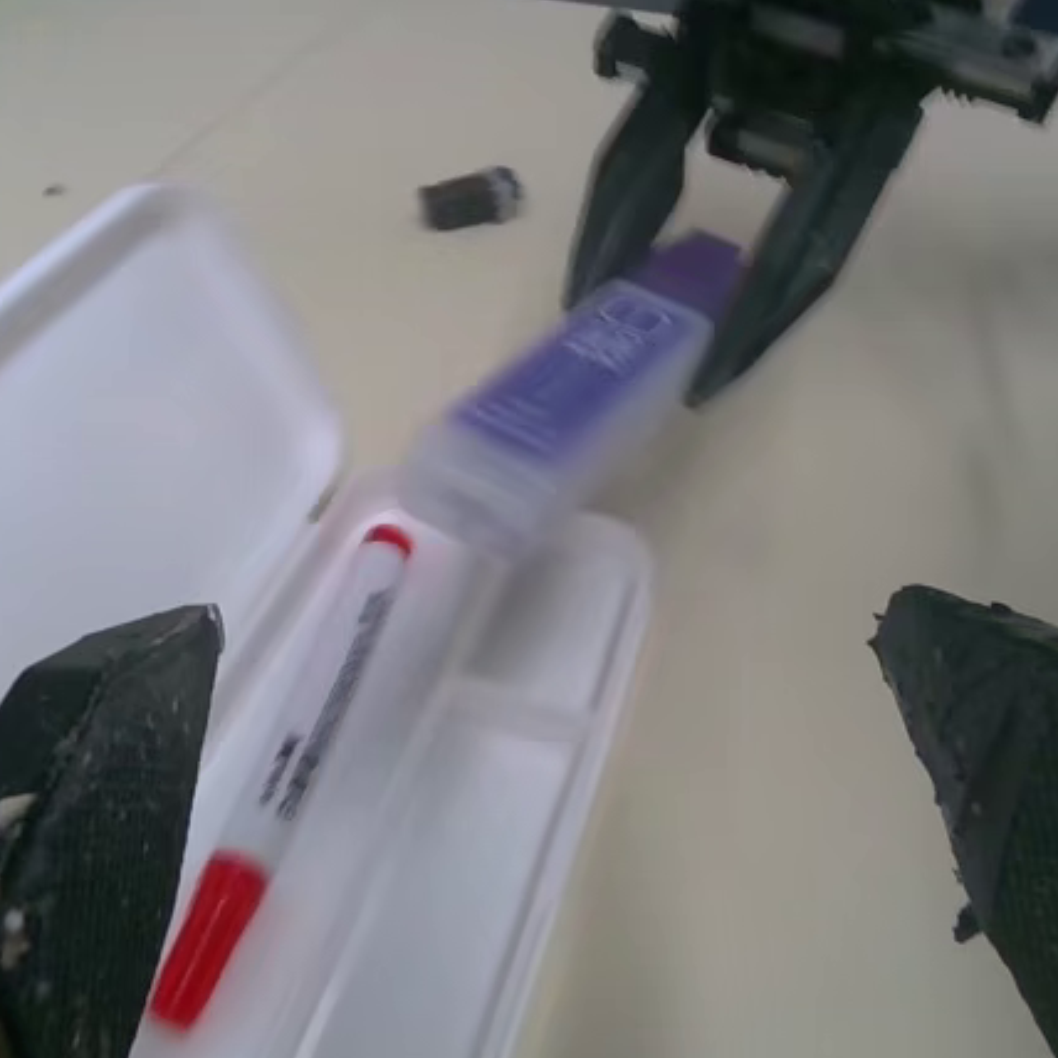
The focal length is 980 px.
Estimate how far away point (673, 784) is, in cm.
22.2
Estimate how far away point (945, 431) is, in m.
0.30
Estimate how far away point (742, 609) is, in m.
0.26
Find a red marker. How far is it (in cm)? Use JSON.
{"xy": [255, 841], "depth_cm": 19.9}
